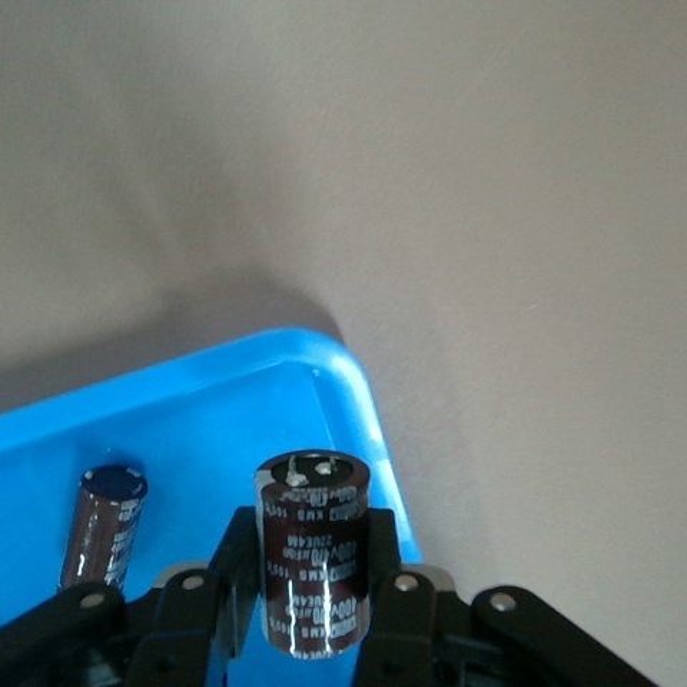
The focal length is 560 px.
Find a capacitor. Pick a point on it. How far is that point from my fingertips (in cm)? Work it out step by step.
Where the fingertips would meet: at (313, 559), depth ≈ 16.4 cm
Capacitor: at (312, 493), depth ≈ 12.8 cm
Forward = object depth − fingertip depth = 12.8 − 16.4 = -3.6 cm
Right of the fingertips ≈ 0.2 cm
Down from the fingertips ≈ -2.9 cm
Total distance = √(forward² + right² + down²) = √((-3.6)² + 0.2² + (-2.9)²) = 4.6 cm
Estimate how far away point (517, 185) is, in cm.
25.1
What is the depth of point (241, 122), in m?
0.227
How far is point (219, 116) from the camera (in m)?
0.225
